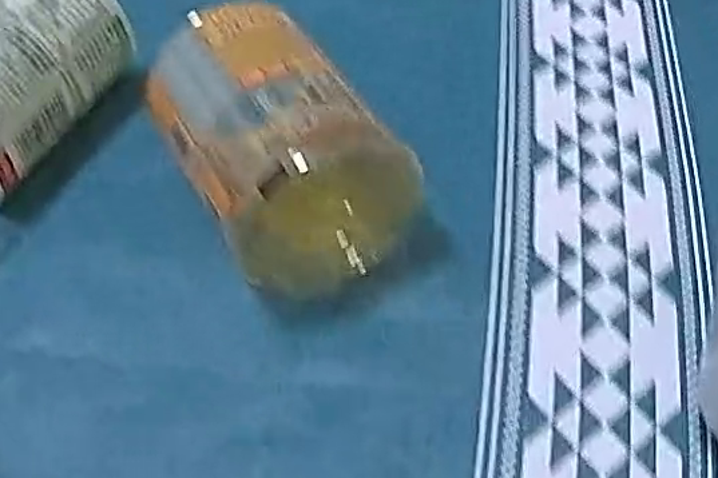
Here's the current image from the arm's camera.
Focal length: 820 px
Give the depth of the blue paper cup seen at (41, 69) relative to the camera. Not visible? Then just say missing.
missing

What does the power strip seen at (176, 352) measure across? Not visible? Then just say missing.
missing

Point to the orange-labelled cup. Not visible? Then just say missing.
(284, 151)

